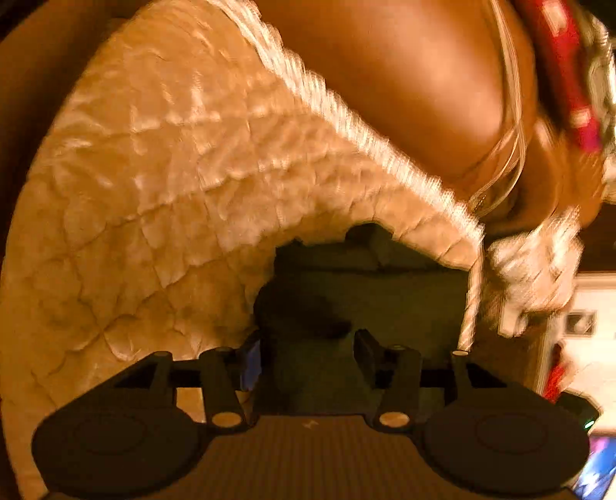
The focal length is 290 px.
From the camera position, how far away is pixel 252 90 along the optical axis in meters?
0.160

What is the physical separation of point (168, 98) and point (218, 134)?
0.140 feet

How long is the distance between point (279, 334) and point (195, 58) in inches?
6.43

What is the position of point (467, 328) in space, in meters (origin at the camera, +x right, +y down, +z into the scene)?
(0.193, 0.079, 0.314)

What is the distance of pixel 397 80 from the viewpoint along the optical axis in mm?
207

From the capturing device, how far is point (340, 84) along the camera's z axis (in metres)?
0.205

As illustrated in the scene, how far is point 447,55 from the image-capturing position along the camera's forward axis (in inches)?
7.43

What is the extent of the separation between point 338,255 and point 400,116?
0.528ft

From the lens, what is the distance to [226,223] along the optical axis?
0.534 feet

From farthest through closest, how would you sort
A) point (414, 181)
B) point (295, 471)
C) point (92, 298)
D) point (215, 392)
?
point (414, 181), point (92, 298), point (215, 392), point (295, 471)

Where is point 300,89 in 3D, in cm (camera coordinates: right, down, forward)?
(-1.0, -13.4, 18.7)

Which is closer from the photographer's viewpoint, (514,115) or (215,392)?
(215,392)

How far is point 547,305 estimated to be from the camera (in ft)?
4.244

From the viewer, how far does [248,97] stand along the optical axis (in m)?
0.159

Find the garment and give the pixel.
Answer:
(369, 300)

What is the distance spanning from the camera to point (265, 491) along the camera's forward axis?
3.8 centimetres

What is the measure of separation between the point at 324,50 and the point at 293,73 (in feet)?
0.109

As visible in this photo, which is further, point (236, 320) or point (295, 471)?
point (236, 320)
